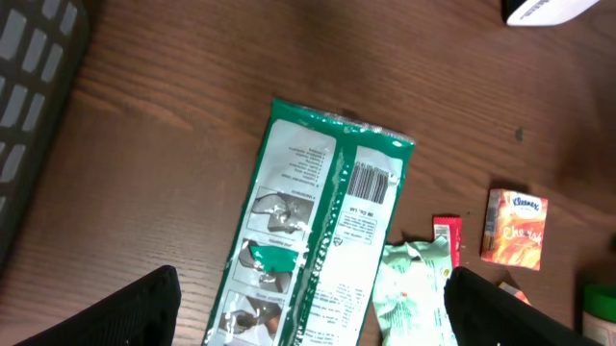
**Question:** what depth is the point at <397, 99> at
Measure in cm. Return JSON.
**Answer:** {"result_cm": 32.2}

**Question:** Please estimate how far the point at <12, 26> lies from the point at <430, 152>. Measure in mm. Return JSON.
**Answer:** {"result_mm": 339}

